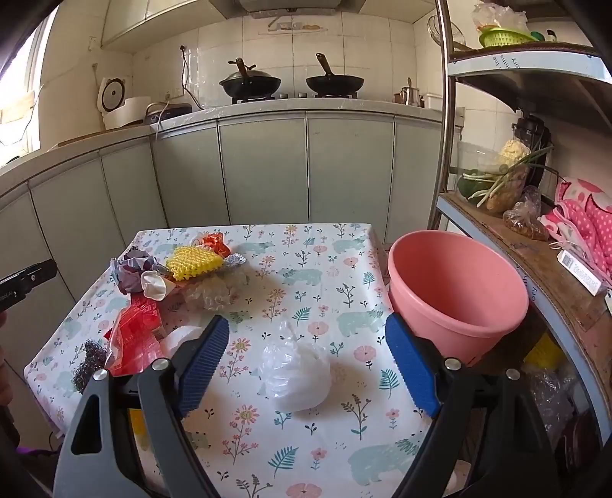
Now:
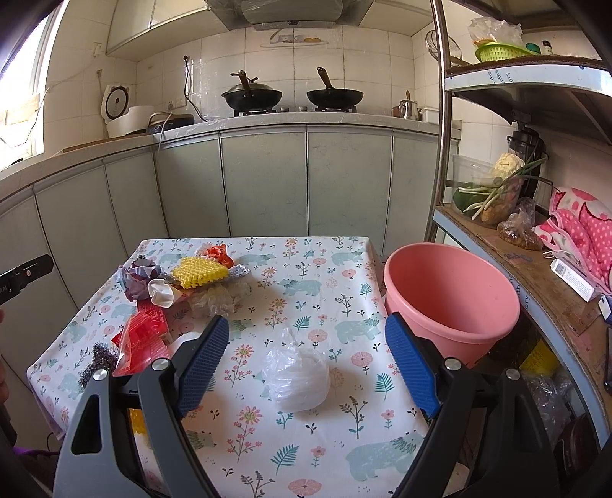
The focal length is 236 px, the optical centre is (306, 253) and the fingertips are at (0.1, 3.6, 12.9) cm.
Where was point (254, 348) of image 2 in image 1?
[251, 342]
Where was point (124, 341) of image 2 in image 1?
[114, 337]
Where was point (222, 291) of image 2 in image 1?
[217, 282]
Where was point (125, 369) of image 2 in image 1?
[116, 366]
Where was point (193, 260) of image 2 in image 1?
[187, 250]
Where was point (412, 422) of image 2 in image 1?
[418, 422]
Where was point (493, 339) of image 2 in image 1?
[501, 332]
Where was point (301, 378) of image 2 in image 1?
[299, 376]
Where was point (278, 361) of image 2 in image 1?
[274, 358]
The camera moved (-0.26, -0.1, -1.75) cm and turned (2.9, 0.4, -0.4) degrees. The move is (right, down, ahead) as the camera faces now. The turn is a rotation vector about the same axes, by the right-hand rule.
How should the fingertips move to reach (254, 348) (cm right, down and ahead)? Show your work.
Same point in image 1: (251, 342)
Lens distortion: small
With the camera's turn undone = (251, 342) rotated by (-2.9, -0.4, 0.4) degrees = (247, 356)
Parallax in y = 356 - 348 = 8 px, too small to triangulate
Depth by eye: about 25.2 cm
Right of the camera: about -6.0 cm
Down from the camera: about 11.0 cm
Offset = (right, down, depth) - fingertips = (-6.0, 11.0, 25.2) - (0.1, 3.6, 12.9) = (-6.1, 7.4, 12.3) cm
Would closing now pinch that exact spot? no
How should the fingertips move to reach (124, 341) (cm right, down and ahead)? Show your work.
Same point in image 1: (114, 337)
Lens distortion: too large to triangulate
Depth by eye: about 18.2 cm
Right of the camera: about -19.5 cm
Down from the camera: about 9.4 cm
Offset = (right, down, depth) - fingertips = (-19.5, 9.4, 18.2) - (0.1, 3.6, 12.9) = (-19.6, 5.8, 5.3) cm
Would closing now pinch that exact spot? no
